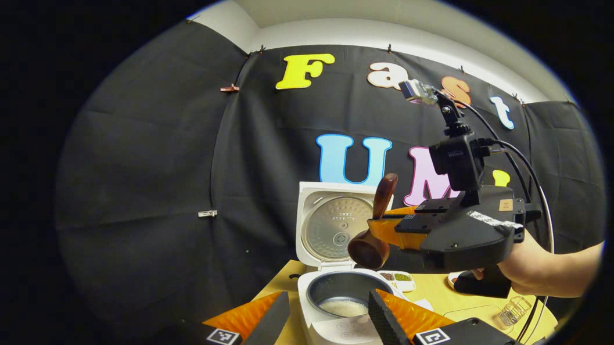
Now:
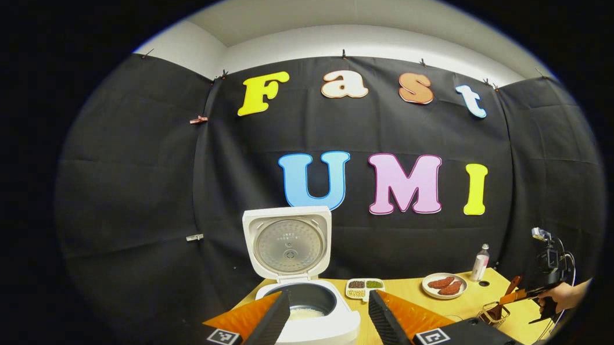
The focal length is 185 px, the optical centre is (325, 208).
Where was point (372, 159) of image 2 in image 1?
[412, 151]
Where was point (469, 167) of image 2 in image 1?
[495, 173]
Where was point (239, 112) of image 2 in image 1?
[278, 86]
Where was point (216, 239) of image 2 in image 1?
[231, 218]
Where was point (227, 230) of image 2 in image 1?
[246, 209]
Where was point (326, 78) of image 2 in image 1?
[373, 67]
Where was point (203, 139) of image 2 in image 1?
[232, 108]
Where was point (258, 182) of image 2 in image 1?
[290, 159]
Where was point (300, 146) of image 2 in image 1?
[342, 128]
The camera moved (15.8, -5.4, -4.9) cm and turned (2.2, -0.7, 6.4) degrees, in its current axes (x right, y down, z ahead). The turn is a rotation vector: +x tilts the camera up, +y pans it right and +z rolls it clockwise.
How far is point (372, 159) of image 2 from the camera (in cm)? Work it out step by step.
Same point in image 1: (412, 151)
Lens distortion: too large to triangulate
Depth by eye ≈ 79.0 cm
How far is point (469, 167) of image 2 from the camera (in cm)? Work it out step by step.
Same point in image 1: (495, 173)
Lens distortion: too large to triangulate
Depth by eye ≈ 70.0 cm
